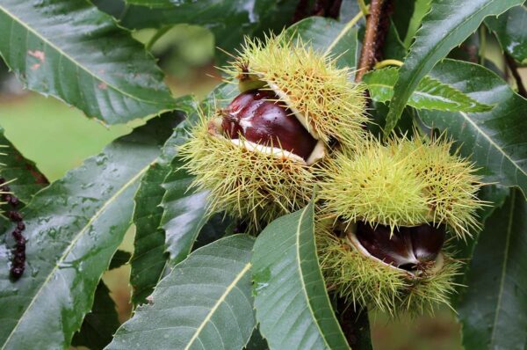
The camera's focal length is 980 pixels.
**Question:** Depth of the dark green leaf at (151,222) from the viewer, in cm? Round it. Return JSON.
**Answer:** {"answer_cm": 35}

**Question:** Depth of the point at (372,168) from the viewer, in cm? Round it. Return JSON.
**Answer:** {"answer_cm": 30}

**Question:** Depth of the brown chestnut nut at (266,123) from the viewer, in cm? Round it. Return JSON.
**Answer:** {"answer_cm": 31}

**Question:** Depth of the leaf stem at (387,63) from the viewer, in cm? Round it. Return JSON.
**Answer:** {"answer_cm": 36}

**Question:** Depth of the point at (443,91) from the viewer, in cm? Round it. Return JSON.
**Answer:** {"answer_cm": 31}

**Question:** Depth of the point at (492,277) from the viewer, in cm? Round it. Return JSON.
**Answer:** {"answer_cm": 40}

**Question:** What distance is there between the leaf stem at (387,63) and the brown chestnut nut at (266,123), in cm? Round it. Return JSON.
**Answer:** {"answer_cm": 7}

